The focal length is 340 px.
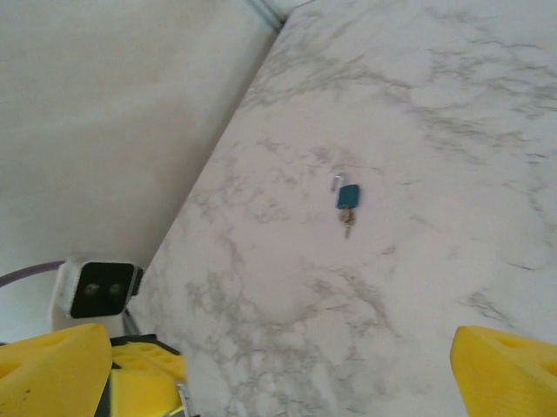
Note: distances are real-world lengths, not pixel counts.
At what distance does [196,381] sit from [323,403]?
19.5 cm

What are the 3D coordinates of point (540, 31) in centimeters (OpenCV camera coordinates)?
(24.1, -16.5, 31.3)

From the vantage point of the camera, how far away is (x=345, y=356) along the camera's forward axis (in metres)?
0.30

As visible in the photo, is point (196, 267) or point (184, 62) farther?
point (184, 62)

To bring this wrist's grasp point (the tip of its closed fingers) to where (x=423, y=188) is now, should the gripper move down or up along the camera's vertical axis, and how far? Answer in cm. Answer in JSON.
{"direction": "up", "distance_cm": 5.7}

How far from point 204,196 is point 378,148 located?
1.152ft

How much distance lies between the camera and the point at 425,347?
26.3cm

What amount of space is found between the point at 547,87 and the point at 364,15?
1.085 feet

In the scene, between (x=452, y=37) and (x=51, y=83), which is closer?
(x=452, y=37)

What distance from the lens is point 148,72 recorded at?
2.162 ft

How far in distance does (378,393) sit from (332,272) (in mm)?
120

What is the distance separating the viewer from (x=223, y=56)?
74.2 cm

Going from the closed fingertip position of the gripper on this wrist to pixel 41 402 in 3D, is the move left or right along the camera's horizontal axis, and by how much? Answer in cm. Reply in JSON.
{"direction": "left", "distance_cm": 4.9}

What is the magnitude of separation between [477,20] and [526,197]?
0.23 m

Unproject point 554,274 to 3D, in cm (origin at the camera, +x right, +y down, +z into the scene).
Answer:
(18.6, 4.3, 22.8)

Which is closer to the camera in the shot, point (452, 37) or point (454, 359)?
point (454, 359)

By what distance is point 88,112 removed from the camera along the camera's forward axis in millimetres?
613

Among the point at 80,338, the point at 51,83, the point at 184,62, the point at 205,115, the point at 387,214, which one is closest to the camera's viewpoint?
the point at 80,338

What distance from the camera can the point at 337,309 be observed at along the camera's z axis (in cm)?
33.2

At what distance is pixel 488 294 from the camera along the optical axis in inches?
9.81

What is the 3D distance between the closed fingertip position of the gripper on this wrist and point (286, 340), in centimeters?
28.2

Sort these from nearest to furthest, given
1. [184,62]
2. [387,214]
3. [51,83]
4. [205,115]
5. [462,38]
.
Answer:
[387,214], [462,38], [51,83], [184,62], [205,115]

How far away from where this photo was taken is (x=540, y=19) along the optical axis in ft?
1.05

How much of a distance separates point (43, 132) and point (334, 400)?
2.004 feet

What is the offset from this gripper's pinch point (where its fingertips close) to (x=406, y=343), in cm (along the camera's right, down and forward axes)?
(10.3, 7.1, 18.1)

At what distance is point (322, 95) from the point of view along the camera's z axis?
51.1 cm

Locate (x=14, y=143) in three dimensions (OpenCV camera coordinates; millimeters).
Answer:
(-435, -112, 559)
